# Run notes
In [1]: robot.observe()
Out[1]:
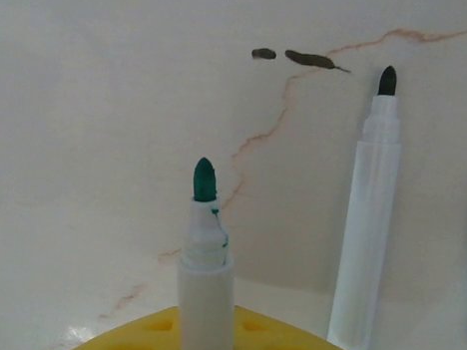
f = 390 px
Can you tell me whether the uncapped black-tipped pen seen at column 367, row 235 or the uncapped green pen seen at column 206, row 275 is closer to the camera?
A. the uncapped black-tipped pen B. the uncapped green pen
B.
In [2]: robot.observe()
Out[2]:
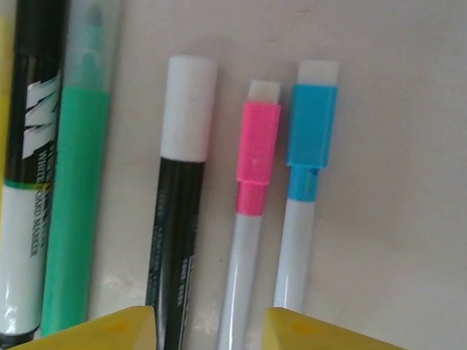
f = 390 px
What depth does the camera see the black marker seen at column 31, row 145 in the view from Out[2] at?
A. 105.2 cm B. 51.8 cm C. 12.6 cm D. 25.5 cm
C.
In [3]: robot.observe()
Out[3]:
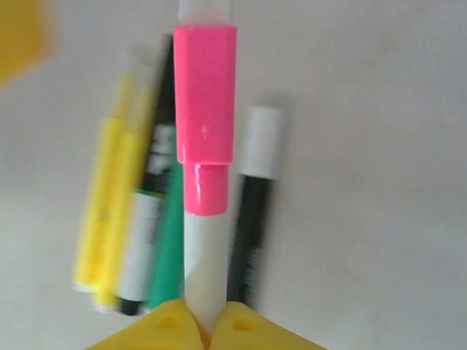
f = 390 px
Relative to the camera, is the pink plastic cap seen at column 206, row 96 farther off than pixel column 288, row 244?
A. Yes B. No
B.
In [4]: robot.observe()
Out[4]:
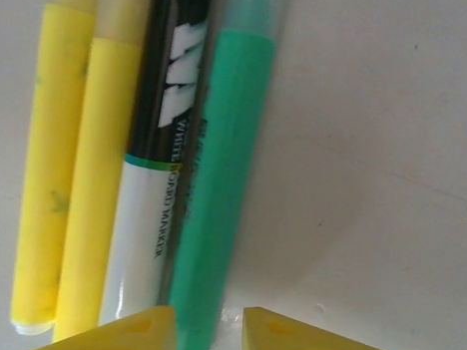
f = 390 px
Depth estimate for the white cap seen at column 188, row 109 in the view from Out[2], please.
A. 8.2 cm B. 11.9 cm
B.
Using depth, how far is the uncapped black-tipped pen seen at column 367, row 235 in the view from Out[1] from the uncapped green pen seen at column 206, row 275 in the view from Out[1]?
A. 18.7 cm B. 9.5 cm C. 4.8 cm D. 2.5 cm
C.
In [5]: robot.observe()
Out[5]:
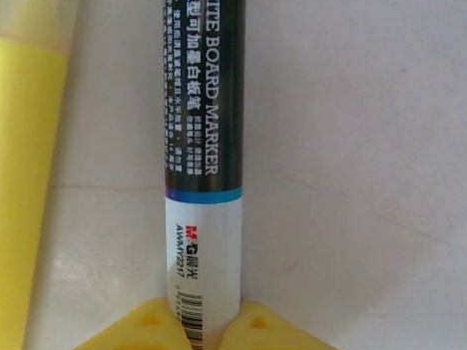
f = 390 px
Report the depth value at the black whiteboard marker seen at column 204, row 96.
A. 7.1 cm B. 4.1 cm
A.
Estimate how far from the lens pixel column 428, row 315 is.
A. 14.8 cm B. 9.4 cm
B.
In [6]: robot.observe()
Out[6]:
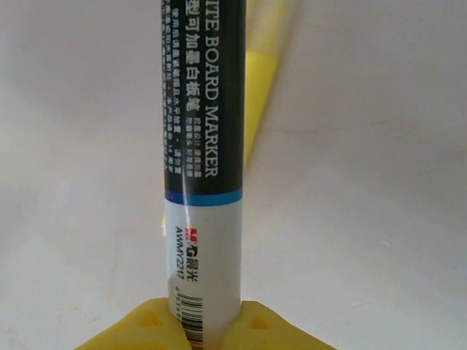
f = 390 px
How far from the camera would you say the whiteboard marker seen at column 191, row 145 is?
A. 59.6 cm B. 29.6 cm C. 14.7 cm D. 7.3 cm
D.
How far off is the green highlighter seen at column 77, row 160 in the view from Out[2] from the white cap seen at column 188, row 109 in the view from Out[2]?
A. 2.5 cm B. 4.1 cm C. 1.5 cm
B.
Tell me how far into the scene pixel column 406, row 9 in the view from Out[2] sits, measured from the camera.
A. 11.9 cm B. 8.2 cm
A.
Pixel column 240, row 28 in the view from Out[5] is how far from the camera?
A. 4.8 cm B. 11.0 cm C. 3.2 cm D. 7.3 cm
D.
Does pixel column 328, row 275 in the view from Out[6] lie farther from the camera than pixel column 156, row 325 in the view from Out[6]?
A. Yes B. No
A.
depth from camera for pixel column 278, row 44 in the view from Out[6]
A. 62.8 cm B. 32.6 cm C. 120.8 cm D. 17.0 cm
D.
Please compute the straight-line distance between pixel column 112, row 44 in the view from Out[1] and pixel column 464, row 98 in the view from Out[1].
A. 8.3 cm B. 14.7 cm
A.
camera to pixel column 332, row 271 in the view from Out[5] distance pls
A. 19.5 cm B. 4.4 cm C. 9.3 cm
C.
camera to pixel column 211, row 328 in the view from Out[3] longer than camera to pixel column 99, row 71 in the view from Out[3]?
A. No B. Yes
A.
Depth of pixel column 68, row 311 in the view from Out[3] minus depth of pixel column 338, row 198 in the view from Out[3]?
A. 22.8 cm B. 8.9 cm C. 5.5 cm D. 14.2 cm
C.
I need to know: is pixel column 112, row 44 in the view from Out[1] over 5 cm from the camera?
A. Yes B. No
A.
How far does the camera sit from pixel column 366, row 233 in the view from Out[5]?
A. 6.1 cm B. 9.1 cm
B.
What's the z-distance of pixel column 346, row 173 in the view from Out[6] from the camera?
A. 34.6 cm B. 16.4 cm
B.
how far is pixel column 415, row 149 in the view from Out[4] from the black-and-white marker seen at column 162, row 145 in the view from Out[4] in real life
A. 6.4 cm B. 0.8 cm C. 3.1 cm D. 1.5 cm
A.
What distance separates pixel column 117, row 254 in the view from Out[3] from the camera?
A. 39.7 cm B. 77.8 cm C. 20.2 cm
C.
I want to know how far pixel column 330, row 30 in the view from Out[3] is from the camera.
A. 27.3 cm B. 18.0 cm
B.
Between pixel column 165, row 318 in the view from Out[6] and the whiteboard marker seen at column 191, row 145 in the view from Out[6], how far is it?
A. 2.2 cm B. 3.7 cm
B.
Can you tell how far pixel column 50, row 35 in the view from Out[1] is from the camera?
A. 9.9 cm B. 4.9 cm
A.
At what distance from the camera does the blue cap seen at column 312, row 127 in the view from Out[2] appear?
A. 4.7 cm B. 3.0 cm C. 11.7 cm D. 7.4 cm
C.
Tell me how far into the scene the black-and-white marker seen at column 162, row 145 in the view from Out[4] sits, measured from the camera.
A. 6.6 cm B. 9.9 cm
B.
